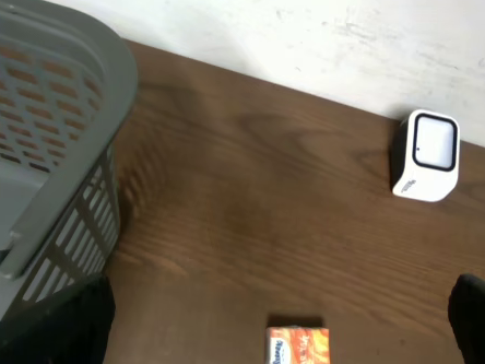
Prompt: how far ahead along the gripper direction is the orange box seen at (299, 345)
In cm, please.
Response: 20.3 centimetres

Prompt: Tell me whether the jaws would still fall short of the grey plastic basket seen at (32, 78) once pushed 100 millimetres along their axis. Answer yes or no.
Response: yes

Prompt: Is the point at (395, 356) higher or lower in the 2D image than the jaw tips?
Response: lower

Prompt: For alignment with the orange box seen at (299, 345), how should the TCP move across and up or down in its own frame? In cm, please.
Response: right 2.4 centimetres, down 28.9 centimetres

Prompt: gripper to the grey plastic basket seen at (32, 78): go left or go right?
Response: left

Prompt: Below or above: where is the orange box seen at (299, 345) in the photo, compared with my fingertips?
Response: below

